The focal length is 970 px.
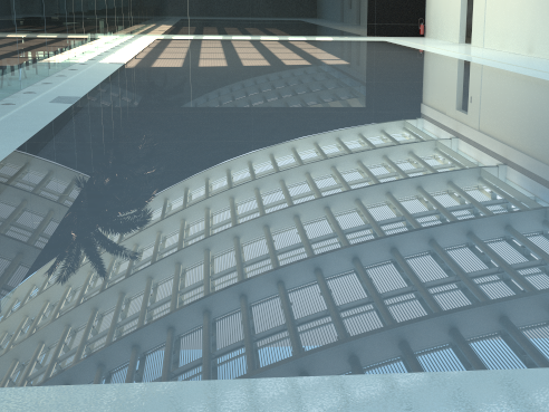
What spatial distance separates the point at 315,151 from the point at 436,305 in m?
5.27

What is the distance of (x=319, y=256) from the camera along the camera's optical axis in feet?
19.2

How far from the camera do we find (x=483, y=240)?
245 inches

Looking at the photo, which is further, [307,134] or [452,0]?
[452,0]

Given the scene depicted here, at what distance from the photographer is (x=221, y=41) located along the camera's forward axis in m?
35.5

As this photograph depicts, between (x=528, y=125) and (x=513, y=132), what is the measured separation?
29.3 inches

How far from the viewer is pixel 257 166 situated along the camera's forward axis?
906cm

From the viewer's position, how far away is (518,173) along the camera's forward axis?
8737 millimetres

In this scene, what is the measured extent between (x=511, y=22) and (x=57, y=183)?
2348cm

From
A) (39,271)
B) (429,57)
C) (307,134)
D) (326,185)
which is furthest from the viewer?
(429,57)

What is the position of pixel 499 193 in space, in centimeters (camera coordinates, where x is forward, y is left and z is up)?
(780, -182, 10)

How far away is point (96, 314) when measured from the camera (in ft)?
15.7

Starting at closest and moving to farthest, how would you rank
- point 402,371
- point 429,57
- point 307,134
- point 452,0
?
point 402,371, point 307,134, point 429,57, point 452,0

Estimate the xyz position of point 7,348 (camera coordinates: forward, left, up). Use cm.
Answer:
(430, 116, -63)

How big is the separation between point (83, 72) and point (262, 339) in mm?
16527

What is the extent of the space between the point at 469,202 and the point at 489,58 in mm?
19560

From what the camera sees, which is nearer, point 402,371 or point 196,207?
point 402,371

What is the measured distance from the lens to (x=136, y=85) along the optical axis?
17.5 meters

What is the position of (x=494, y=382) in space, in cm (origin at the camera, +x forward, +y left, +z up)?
(382, -89, -71)

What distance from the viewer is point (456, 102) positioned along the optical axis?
15.1 metres

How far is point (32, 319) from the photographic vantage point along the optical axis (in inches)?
185

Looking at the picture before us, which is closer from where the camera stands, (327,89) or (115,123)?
(115,123)

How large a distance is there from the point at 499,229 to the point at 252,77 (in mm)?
13372
